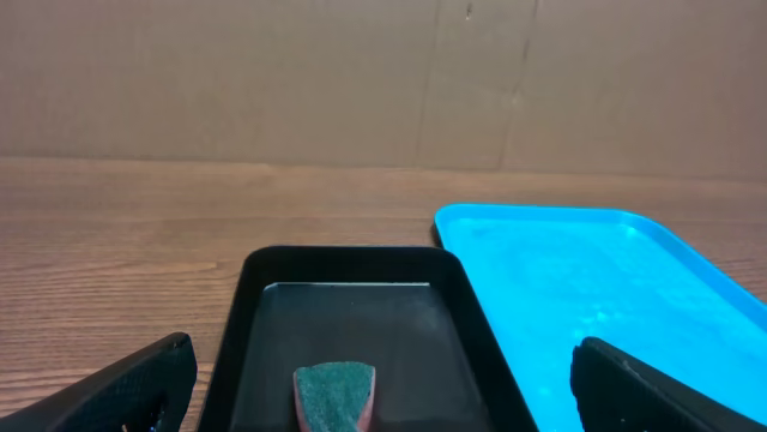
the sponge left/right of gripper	Left
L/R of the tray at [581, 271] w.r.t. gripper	Right
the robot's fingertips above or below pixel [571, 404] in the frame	Above
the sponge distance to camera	24.3 cm
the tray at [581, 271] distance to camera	41.9 cm
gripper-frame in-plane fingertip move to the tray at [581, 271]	Right: 21.3 cm and down: 16.6 cm
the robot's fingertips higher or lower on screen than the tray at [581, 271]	Lower
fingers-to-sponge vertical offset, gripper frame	Down: 13.0 cm
